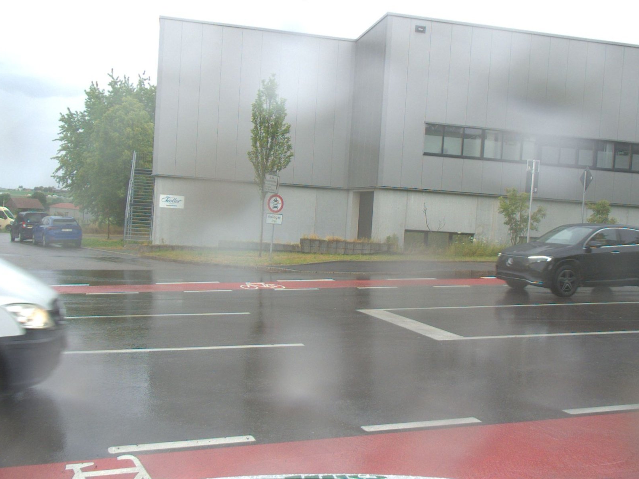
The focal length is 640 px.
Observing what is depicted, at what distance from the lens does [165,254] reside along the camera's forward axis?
2499 cm

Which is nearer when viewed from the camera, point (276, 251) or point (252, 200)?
point (276, 251)

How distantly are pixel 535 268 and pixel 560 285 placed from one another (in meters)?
1.54

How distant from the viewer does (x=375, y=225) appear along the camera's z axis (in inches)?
1177

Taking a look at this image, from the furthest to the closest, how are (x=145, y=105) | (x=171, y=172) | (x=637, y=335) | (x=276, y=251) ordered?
(x=145, y=105) → (x=171, y=172) → (x=276, y=251) → (x=637, y=335)

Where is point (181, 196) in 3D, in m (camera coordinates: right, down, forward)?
(-6.92, -2.03, 32.23)

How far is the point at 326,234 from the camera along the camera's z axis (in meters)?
34.0

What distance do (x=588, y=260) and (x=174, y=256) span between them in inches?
577

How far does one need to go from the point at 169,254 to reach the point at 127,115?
4923 cm

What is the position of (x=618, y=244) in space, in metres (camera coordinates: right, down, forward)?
(6.87, 0.10, 15.04)

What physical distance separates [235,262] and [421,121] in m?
12.6

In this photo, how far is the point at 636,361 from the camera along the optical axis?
26.6 feet

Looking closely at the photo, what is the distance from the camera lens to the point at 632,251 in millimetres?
15268

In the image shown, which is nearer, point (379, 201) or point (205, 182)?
point (379, 201)

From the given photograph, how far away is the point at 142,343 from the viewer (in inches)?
315

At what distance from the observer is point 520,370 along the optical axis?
7.39 m

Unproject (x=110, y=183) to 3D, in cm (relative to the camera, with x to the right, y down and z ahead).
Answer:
(-1286, -329, 3922)

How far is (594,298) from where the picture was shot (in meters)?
14.6

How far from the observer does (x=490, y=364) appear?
7.58 meters

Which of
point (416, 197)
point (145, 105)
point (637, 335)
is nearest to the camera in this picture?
point (637, 335)

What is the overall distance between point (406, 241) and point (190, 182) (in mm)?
11399

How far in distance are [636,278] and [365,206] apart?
1842cm

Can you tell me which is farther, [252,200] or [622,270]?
[252,200]
